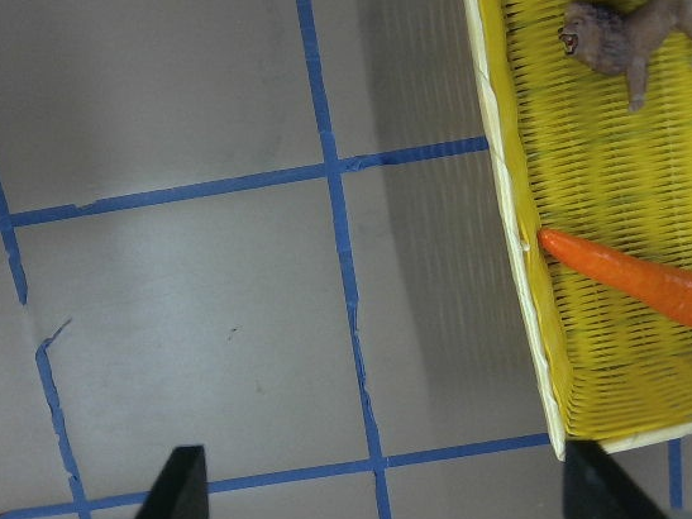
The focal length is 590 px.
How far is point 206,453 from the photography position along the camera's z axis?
47.0cm

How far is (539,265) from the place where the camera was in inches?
15.90

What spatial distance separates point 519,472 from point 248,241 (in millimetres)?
282

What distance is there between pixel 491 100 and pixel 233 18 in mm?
185

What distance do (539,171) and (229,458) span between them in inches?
12.73

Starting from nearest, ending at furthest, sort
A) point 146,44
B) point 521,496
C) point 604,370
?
point 146,44 < point 604,370 < point 521,496

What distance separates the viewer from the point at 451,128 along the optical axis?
0.41m

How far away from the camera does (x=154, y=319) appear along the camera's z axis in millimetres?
445

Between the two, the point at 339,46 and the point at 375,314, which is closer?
the point at 339,46

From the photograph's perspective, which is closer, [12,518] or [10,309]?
[10,309]

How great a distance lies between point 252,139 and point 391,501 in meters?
0.31

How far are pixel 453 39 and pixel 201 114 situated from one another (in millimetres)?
183

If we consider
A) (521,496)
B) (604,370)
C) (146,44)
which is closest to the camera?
(146,44)

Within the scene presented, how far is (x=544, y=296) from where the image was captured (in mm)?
400

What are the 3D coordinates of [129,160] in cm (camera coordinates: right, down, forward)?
(-15.5, -7.1, 41.8)

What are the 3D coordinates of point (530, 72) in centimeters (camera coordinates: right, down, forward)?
(12.7, -12.8, 40.2)

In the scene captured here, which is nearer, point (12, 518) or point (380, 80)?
point (380, 80)

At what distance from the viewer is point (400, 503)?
0.48 metres

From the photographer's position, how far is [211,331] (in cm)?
44.7

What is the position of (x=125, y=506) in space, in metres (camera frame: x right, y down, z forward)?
(-0.180, 0.202, 0.481)

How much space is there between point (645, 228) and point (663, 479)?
8.23 inches

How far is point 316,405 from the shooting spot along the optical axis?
0.46 meters

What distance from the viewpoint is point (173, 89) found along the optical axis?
407mm
